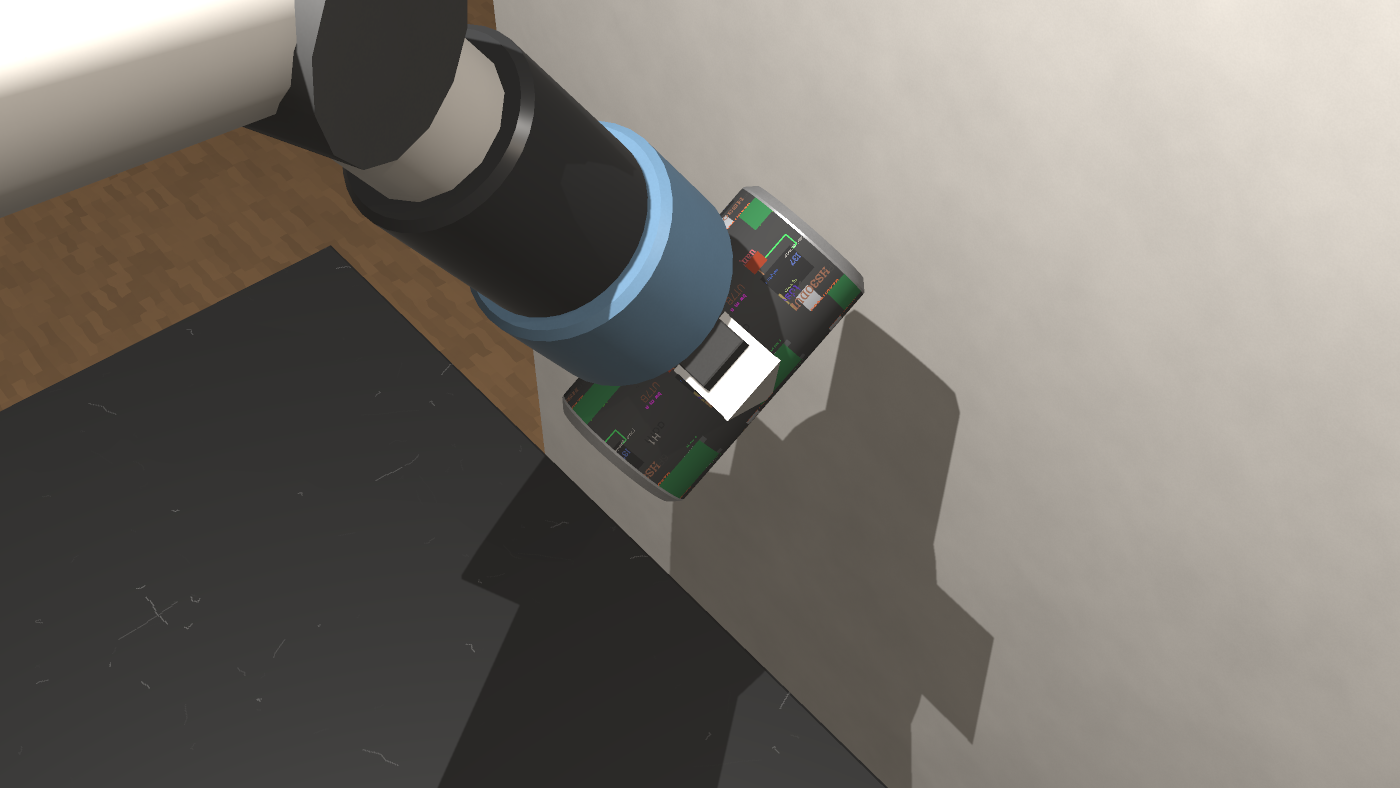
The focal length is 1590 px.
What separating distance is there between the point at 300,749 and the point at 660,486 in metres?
0.226

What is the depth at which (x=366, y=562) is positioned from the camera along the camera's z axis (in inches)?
31.37

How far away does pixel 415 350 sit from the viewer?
89.7cm

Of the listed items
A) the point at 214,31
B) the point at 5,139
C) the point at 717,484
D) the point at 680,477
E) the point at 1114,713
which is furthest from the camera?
the point at 717,484

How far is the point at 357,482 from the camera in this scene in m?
0.832

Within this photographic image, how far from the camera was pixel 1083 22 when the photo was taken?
1.933 feet

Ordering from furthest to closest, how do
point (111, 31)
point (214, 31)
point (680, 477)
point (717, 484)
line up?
point (717, 484) → point (680, 477) → point (214, 31) → point (111, 31)

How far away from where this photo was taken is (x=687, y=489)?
65.0 centimetres

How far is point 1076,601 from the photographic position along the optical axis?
0.776 meters

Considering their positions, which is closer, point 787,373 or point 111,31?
point 111,31

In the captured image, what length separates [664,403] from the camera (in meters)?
0.627

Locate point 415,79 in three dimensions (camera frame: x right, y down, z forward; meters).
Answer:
(-0.076, -0.084, 0.427)

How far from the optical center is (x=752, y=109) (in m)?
0.789

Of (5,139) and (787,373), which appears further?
(787,373)

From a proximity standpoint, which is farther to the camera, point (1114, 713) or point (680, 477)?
point (1114, 713)

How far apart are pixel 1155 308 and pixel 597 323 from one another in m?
0.237

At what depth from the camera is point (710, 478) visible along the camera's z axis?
3.397ft

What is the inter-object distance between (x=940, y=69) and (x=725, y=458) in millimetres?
391

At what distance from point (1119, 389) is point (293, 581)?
407 millimetres

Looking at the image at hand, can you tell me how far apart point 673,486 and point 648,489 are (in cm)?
1.0

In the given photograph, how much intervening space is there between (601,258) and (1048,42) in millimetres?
208

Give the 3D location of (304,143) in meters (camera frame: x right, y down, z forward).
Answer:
(-0.101, -0.064, 0.407)

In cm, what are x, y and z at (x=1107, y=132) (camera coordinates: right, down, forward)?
(15.5, -10.0, 60.7)
